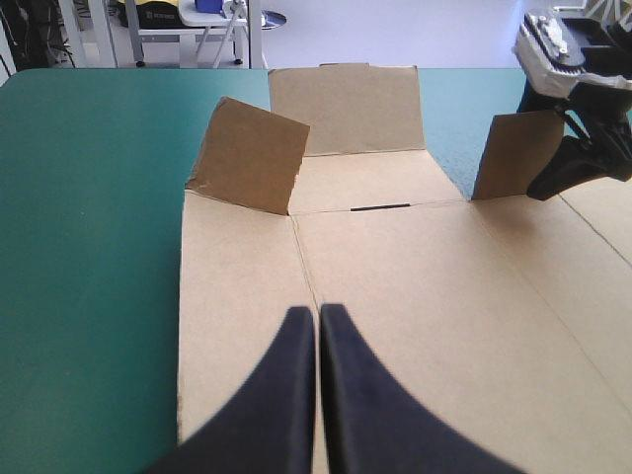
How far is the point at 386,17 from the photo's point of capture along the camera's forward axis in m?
3.52

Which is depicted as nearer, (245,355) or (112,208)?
(245,355)

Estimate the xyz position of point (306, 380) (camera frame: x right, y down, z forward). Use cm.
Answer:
(-0.1, 2.9, 8.4)

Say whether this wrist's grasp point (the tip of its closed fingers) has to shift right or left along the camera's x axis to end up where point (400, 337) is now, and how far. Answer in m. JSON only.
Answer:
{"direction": "right", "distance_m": 0.061}

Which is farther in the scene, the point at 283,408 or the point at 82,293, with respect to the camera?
the point at 82,293

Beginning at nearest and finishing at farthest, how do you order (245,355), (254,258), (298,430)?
(298,430) → (245,355) → (254,258)

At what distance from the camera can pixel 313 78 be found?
1.743ft

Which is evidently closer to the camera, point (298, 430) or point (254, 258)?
point (298, 430)

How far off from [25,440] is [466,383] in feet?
0.88

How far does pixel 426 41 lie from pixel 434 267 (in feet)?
9.86

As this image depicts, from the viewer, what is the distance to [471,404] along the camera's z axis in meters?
0.31

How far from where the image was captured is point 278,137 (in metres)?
0.41

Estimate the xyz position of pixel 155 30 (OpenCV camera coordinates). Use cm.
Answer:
(-84.1, -98.0, 264.1)

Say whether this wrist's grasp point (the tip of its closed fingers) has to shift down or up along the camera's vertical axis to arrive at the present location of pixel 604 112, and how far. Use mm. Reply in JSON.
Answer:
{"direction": "up", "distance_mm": 109}

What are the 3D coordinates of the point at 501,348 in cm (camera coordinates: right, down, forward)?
(13.3, 9.6, 34.7)

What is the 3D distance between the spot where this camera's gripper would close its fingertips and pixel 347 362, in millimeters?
33

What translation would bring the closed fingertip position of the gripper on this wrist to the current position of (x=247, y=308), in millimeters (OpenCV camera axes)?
(-48, 37, 228)

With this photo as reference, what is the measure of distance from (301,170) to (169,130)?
173mm

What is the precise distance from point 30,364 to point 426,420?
0.33 meters

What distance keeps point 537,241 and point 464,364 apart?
0.17 meters

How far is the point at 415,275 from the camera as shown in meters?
0.40

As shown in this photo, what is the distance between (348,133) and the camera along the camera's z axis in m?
0.54

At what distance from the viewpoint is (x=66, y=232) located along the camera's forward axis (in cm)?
42.3

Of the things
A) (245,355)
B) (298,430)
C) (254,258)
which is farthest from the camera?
(254,258)

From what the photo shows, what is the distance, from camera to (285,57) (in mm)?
2811

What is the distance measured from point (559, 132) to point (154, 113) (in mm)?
454

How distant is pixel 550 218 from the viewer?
47.3 cm
